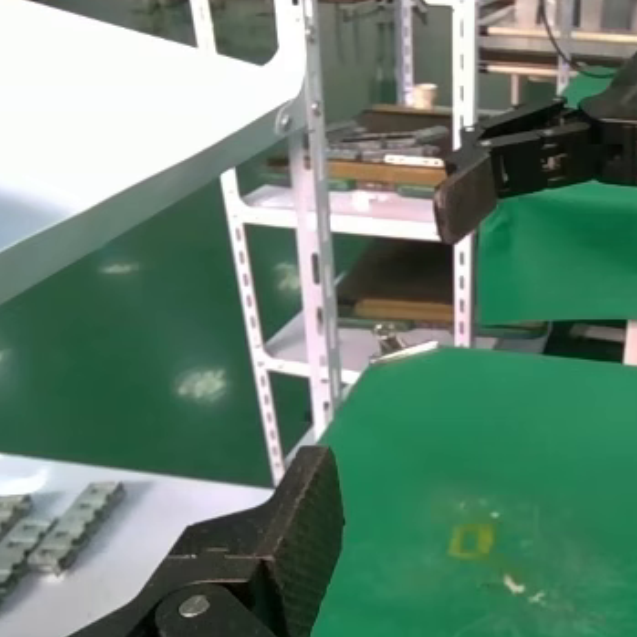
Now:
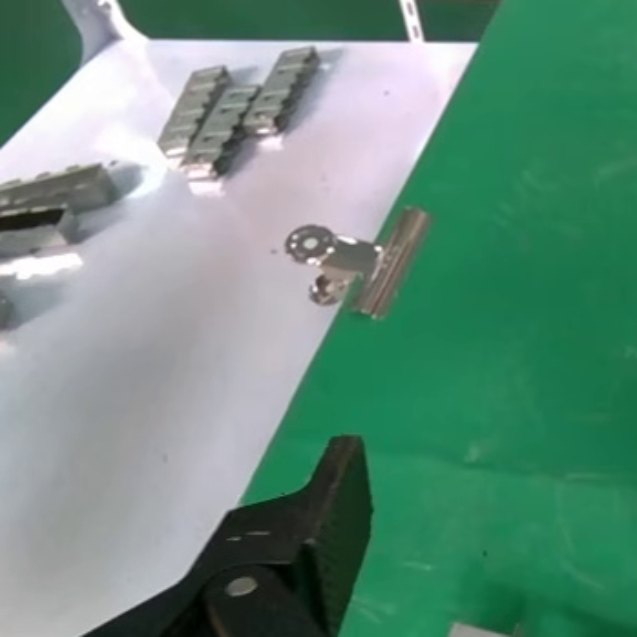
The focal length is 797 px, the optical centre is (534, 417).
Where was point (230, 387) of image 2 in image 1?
out of view
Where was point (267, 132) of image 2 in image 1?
[50, 570]
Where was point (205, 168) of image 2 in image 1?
out of view
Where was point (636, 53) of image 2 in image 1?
[377, 576]
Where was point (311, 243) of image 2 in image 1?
out of view
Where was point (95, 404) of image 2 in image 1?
out of view
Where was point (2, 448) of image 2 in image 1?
out of view
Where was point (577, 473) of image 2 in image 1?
out of view
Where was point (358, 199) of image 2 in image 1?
out of view
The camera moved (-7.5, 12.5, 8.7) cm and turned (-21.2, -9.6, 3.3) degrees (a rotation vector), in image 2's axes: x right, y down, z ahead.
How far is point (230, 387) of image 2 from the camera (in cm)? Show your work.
Same point in image 1: out of view, so can't triangulate
Depth by eye ≈ 51.4 cm
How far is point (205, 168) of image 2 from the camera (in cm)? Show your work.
Same point in image 1: out of view, so can't triangulate
Depth by eye ≈ 63.5 cm
